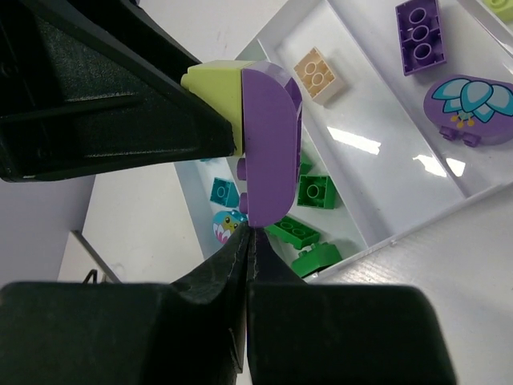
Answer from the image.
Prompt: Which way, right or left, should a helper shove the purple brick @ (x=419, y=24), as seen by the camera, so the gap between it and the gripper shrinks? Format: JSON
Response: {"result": "left"}

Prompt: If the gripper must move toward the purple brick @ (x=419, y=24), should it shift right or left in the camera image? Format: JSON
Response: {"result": "right"}

